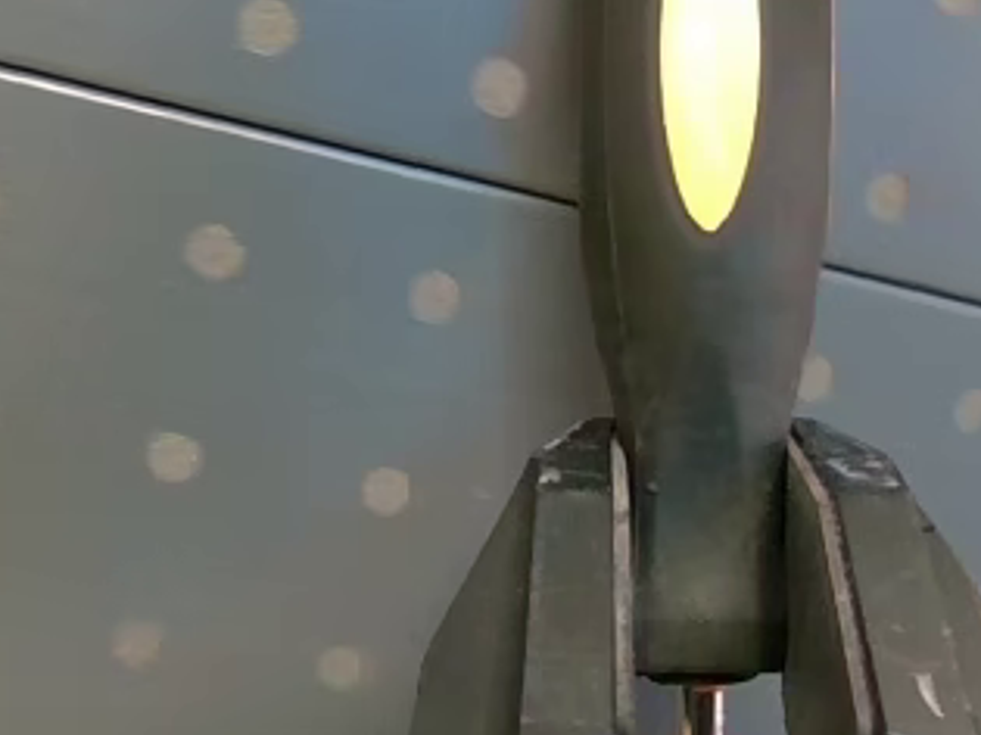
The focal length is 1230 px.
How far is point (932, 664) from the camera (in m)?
0.086
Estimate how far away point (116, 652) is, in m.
0.144
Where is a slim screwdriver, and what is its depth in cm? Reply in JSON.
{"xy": [696, 179], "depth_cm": 10.7}
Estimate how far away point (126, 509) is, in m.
0.138
